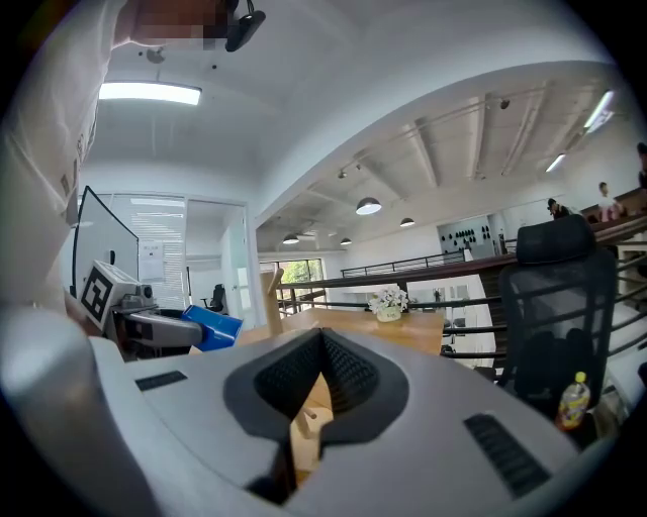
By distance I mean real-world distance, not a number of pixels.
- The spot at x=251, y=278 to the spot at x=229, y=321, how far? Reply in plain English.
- The segment joining the spot at x=251, y=278 and the spot at x=229, y=321 has a length of 2.30m.
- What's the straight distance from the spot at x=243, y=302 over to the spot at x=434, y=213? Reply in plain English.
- Between the spot at x=243, y=302 and the spot at x=434, y=213, the distance is 6.85m.
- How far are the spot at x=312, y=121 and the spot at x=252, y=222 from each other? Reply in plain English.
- The distance separating the spot at x=312, y=121 and the spot at x=252, y=222 is roughly 1.75m.
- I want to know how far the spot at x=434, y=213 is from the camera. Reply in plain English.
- The camera is separated from the spot at x=434, y=213 by 5.16m.
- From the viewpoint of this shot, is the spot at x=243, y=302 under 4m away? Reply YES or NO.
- YES
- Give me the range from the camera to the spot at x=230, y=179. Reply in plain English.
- The estimated depth of the spot at x=230, y=179 from the camera is 2.22m.
